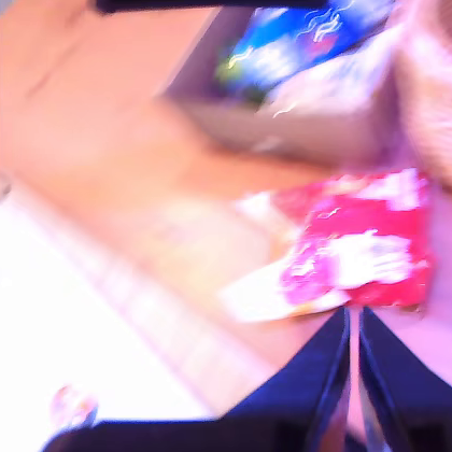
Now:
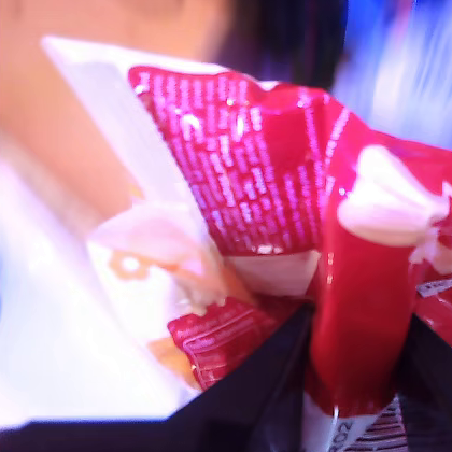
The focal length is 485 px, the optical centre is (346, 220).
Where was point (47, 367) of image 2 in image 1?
[13, 348]
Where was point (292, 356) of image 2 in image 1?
on the gripper
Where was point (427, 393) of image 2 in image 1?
on the gripper
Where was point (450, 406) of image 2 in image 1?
on the gripper
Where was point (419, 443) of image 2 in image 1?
on the gripper
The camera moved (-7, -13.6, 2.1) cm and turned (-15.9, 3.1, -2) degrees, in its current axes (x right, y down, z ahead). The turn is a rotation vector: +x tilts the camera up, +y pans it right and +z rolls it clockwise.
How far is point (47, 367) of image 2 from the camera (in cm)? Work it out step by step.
Match in image 1: (13, 348)
Lens distortion: small
With the camera's turn undone = (13, 348) rotated by (15.9, -3.1, 2) degrees = (-18, 201)
Disparity in y = 201 - 367 = -166 px
Pixels from centre = 201 - 220 = -19 px
Depth = (focal length × move down - pixels from centre × move ahead) / disparity = (485 × (-13.6) - (-19) × 2.1) / (-166) = (-6596 - (-39.9)) / (-166) = -6556.1 / (-166) = 39.5 cm
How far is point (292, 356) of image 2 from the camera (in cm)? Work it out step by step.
Match in image 1: it moves with the camera, so can't triangulate
Depth by eye ≈ 10.0 cm
